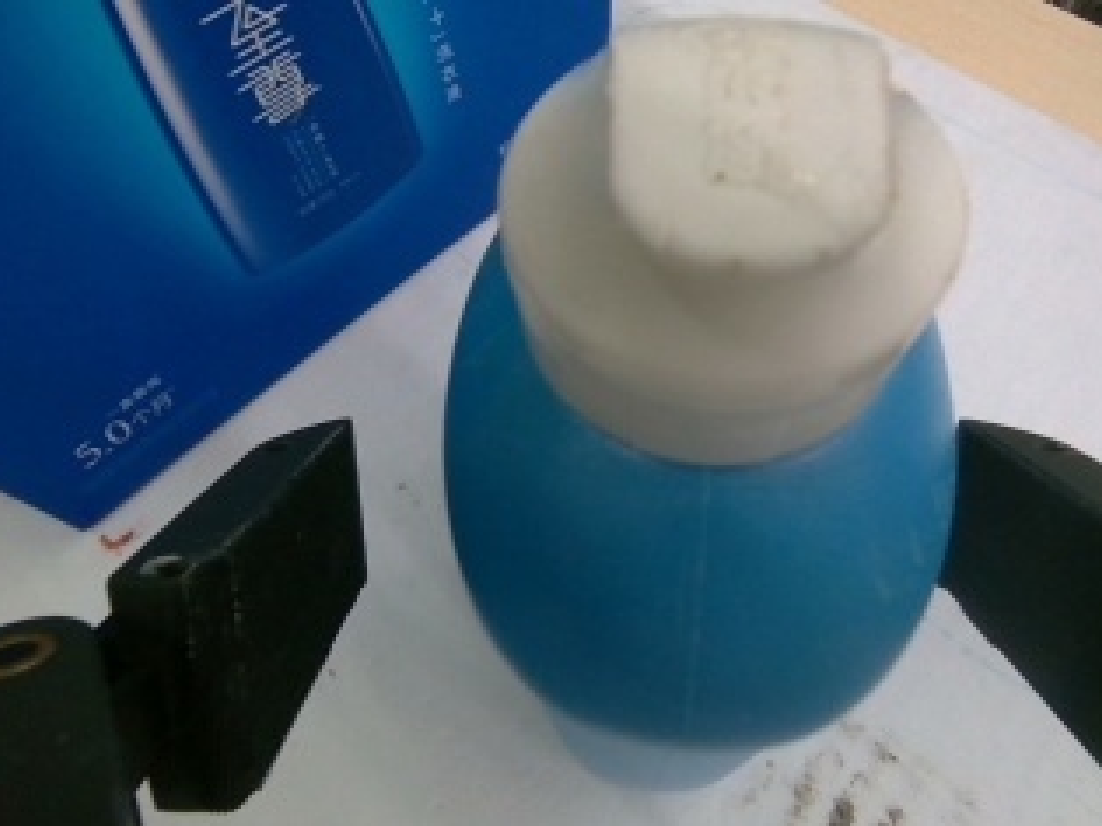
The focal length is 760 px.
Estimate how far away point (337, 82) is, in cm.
20.2
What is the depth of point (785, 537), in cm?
6.6
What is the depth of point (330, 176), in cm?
22.1
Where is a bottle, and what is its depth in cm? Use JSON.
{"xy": [701, 428], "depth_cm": 5.4}
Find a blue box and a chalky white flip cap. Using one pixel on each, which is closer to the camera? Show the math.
Blue box: pixel (155, 180), depth ≈ 18.3 cm
Chalky white flip cap: pixel (732, 201), depth ≈ 4.1 cm
Comparison: 4.1 < 18.3
Closer to the camera: chalky white flip cap
